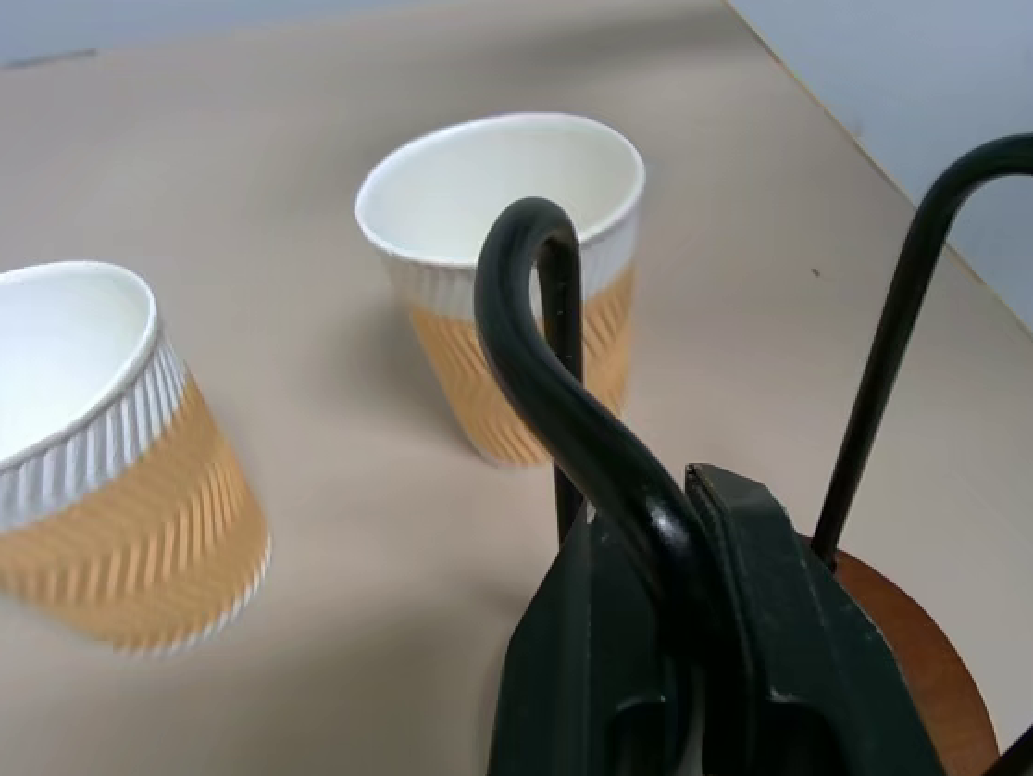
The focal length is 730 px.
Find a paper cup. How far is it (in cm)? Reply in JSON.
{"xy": [132, 536], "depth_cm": 16.1}
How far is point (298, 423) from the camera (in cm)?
24.3
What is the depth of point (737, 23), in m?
0.420
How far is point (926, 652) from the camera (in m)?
0.154
